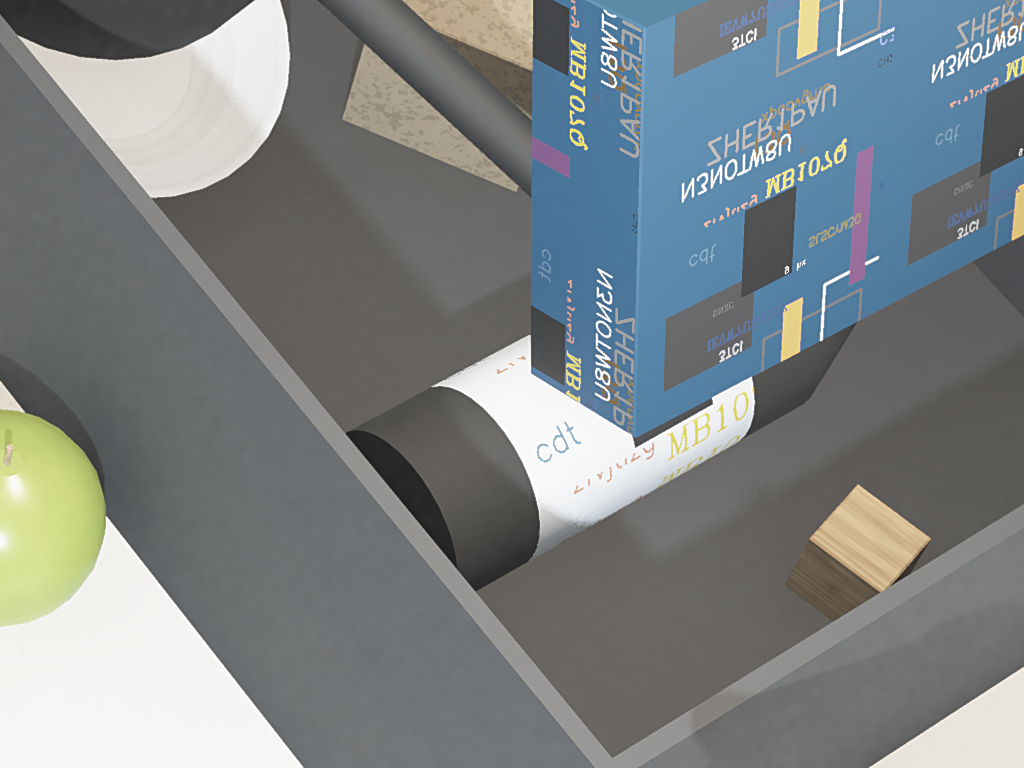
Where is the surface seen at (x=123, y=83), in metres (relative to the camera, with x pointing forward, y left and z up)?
(1.457, 0.156, 0.121)

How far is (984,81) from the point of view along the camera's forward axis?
137.1 cm

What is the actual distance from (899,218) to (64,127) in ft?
1.057

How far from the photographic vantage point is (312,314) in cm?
144.9

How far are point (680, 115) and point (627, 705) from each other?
249 millimetres

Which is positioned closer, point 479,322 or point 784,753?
point 784,753

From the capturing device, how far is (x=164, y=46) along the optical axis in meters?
1.421

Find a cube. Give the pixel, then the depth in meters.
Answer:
[856,555], 1.397 meters

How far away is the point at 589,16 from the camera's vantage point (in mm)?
1241

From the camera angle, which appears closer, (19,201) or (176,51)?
(19,201)

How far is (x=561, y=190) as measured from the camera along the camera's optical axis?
1291 millimetres

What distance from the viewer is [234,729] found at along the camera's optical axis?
1.337 metres

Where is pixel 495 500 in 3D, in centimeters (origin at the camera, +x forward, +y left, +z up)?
(133.5, 0.6, -4.3)

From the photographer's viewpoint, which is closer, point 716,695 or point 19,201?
point 716,695

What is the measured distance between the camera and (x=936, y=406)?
1494mm

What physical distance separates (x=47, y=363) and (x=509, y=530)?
7.30 inches

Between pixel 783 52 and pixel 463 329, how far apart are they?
0.776ft

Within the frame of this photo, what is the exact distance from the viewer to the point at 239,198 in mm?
1475
